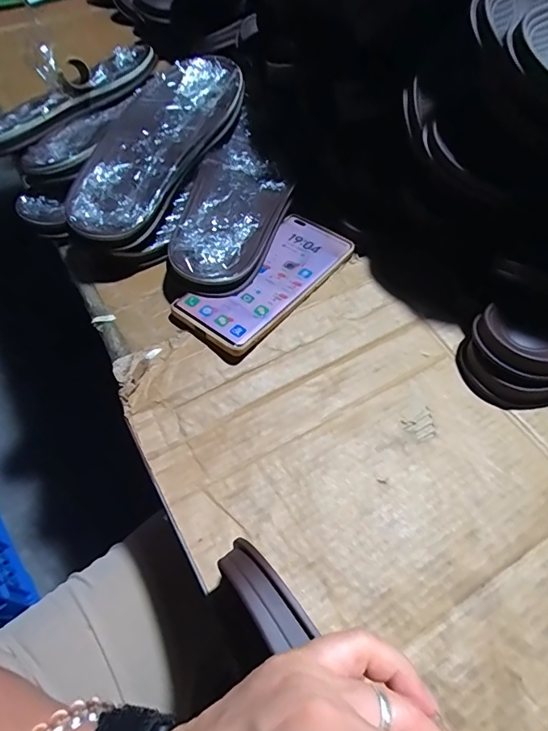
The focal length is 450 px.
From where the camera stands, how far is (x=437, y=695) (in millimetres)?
247

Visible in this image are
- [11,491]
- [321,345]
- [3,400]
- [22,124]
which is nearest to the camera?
[321,345]

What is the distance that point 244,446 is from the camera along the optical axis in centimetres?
32.6

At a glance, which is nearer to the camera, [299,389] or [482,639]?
[482,639]

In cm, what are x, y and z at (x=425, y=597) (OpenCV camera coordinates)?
(9.1, 14.0, 27.3)

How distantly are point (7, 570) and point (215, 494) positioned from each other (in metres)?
0.875

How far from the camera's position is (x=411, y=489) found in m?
0.307

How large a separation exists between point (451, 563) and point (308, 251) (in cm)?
27.2

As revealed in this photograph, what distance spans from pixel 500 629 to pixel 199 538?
7.34 inches

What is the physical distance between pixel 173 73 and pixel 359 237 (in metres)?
0.262

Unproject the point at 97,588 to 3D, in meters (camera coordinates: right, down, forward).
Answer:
(-0.161, 0.204, 0.412)

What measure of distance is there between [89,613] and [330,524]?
0.256 m

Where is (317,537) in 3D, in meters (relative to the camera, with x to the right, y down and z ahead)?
(0.028, 0.110, 0.290)

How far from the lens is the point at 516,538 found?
0.954 ft

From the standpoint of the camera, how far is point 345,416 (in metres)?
0.342

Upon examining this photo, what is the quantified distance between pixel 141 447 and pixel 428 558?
204mm

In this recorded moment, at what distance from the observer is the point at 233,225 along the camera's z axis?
0.391 meters

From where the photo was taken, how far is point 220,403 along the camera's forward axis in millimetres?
338

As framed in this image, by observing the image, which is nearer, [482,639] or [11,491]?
[482,639]

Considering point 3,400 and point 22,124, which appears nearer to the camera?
point 22,124

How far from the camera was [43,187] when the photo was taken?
423 millimetres

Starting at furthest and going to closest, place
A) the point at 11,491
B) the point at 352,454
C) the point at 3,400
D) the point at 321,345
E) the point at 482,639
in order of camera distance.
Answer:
the point at 3,400 > the point at 11,491 > the point at 321,345 > the point at 352,454 > the point at 482,639

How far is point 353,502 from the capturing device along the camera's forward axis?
303 mm
